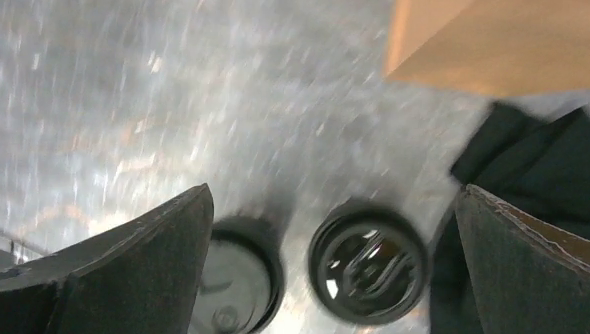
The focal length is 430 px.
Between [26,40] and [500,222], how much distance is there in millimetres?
448

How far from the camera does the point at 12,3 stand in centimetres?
41.1

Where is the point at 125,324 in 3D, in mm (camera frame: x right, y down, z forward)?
(-34, 32, 94)

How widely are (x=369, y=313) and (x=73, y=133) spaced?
31.4 cm

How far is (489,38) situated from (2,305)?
17.6cm

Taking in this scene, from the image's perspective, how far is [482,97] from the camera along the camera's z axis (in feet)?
1.288

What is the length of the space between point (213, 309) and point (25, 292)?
0.823ft

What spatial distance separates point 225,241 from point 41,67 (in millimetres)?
262

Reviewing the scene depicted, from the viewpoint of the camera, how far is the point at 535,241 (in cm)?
8.9

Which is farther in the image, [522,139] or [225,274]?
[522,139]

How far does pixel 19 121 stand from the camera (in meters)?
0.424

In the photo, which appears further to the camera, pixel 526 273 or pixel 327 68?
pixel 327 68

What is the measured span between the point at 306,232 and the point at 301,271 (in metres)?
0.039

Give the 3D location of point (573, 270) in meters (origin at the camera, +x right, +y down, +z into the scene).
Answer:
(0.050, 0.019, 0.073)

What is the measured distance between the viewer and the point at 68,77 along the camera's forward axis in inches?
16.39

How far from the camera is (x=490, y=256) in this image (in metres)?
0.113

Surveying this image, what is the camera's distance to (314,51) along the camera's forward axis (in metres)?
0.398

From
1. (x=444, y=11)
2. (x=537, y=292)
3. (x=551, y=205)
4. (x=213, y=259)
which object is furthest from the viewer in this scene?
(x=551, y=205)

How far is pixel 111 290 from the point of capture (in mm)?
88

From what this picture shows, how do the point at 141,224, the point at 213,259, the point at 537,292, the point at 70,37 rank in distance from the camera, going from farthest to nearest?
the point at 70,37, the point at 213,259, the point at 141,224, the point at 537,292

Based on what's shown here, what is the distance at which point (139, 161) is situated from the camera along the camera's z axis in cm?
42.1

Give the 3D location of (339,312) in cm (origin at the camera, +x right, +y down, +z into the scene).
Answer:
(3.2, 10.0, 30.2)

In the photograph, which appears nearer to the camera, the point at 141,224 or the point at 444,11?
the point at 141,224
